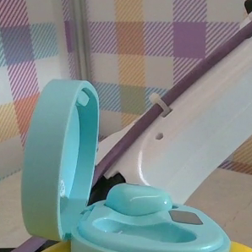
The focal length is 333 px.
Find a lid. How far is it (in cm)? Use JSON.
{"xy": [56, 160], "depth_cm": 6.4}
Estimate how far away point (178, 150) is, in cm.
20.6
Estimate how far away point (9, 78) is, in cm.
80.0
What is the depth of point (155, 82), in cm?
92.0
